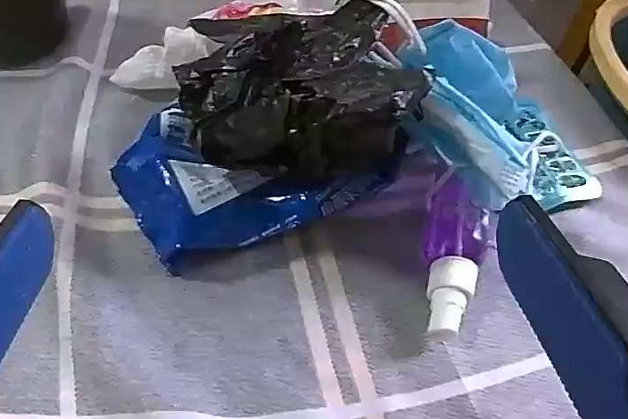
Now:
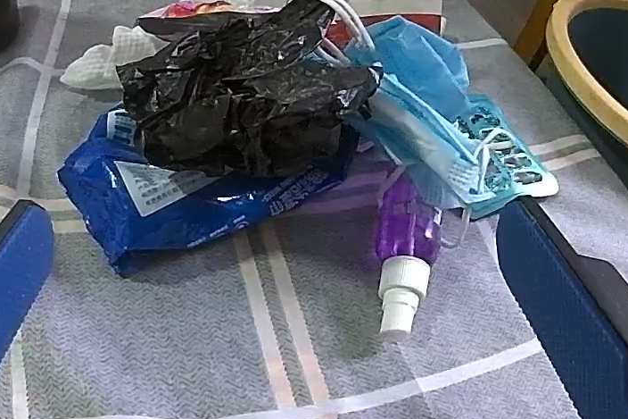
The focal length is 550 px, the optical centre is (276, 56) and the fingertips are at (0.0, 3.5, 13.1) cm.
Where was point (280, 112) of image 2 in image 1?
[339, 113]
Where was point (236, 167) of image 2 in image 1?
[291, 167]
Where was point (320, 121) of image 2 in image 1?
[377, 122]
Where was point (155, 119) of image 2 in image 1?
[212, 118]
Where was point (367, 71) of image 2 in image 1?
[421, 73]
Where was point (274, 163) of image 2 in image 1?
[332, 164]
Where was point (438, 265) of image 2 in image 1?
[486, 267]
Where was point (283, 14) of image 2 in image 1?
[337, 16]
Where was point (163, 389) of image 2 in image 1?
[214, 387]
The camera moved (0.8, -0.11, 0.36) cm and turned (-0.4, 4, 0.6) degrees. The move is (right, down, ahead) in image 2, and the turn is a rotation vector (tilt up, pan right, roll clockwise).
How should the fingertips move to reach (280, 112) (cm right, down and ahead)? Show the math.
Match in image 1: (339, 113)
Lens distortion: small
With the camera's turn undone = (339, 113) rotated by (0.4, -4, -0.6) degrees = (301, 108)
Disparity in x = 301 - 280 = 21 px
Pixels from centre = 301 - 276 = 25 px
Depth = (focal length · move right - pixels from centre · move ahead) / disparity = (550 · 0.8 - 25 · 0.36) / 21 = (440 - 9) / 21 = 431 / 21 = 20.5 cm
Right of the camera = (x - centre x) · depth / focal length = (280 - 276) · 20.5 / 550 = 0.1 cm
Down from the camera = (y - centre y) · depth / focal length = (112 - 56) · 20.5 / 550 = 2.1 cm
Offset = (right, down, depth) - fingertips = (0.1, 2.1, 20.5) - (0.0, 3.5, 13.1) = (0.1, -1.4, 7.4) cm
Would closing now pinch that exact spot? no
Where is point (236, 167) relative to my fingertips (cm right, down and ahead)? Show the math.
Match in image 1: (291, 167)
Lens distortion: small
With the camera's turn undone = (291, 167) rotated by (0.4, -4, -0.6) degrees = (254, 163)
Disparity in x = 254 - 236 = 18 px
Pixels from centre = 254 - 276 = -22 px
Depth = (focal length · move right - pixels from centre · move ahead) / disparity = (550 · 0.8 - (-22) · 0.36) / 18 = (440 - (-7.92)) / 18 = 447.92 / 18 = 24.9 cm
Right of the camera = (x - centre x) · depth / focal length = (236 - 276) · 24.9 / 550 = -1.8 cm
Down from the camera = (y - centre y) · depth / focal length = (167 - 56) · 24.9 / 550 = 5.0 cm
Offset = (right, down, depth) - fingertips = (-1.8, 5.0, 24.9) - (0.0, 3.5, 13.1) = (-1.8, 1.5, 11.8) cm
Would closing now pinch that exact spot? no
